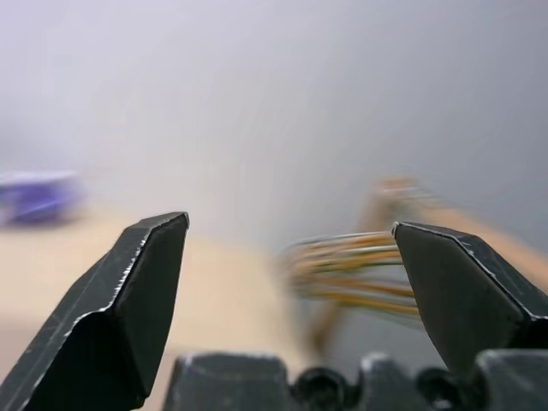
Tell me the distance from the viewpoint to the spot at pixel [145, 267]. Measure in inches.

2.7 inches

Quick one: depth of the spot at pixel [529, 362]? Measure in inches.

2.0 inches

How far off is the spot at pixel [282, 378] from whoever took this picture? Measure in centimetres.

5.0 centimetres

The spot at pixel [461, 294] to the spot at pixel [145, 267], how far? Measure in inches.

2.7 inches

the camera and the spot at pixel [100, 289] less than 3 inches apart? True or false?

true

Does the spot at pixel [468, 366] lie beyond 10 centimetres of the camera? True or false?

false

